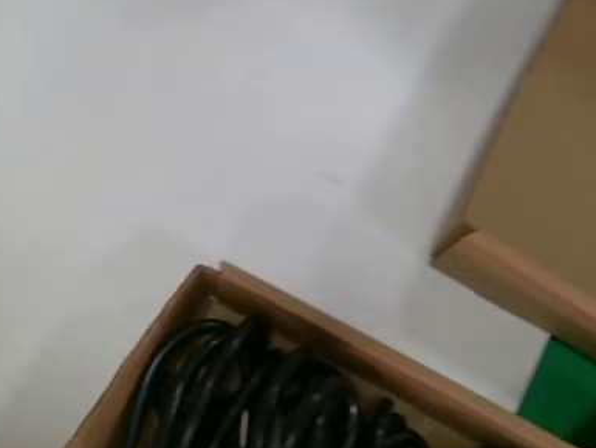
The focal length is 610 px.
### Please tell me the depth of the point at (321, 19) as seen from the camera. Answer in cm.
The depth is 36.7 centimetres.

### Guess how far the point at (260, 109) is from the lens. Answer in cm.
It's 34.4 centimetres away.

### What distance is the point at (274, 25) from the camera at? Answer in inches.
I'd estimate 14.3 inches.

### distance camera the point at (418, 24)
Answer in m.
About 0.374 metres from the camera.

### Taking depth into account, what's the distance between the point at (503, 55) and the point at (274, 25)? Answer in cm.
Roughly 13.8 centimetres.

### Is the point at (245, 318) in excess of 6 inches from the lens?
yes

